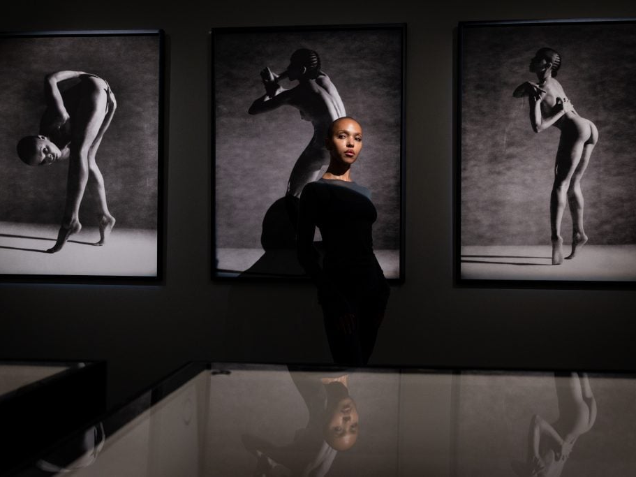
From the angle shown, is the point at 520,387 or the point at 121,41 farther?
the point at 121,41

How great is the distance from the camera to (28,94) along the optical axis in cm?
335

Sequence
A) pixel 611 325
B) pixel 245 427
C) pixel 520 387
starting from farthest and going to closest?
pixel 611 325
pixel 520 387
pixel 245 427

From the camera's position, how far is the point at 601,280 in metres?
3.02

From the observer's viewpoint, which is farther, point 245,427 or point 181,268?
point 181,268

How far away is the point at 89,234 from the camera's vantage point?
3300mm

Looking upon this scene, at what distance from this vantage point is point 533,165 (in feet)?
10.1

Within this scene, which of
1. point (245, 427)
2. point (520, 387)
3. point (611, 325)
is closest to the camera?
point (245, 427)

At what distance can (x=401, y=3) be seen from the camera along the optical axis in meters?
3.18

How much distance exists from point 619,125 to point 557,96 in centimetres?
37

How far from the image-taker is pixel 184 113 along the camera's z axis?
328 centimetres

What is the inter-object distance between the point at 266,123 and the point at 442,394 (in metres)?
2.40

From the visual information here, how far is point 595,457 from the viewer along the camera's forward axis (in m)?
0.78

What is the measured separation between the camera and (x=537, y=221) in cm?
306

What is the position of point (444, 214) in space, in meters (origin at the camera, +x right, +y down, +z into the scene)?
(0.72, -0.14, 3.13)

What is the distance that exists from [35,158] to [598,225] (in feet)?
10.8

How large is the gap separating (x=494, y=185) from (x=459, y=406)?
2.28 metres

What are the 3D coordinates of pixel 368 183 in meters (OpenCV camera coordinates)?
(0.29, -0.31, 3.13)

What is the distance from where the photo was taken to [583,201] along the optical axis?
3.04 metres

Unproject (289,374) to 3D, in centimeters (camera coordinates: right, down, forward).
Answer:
(-6, 28, 115)

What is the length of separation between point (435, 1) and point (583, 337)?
2083 mm

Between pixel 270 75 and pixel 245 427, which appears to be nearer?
pixel 245 427

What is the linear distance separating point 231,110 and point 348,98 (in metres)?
0.69
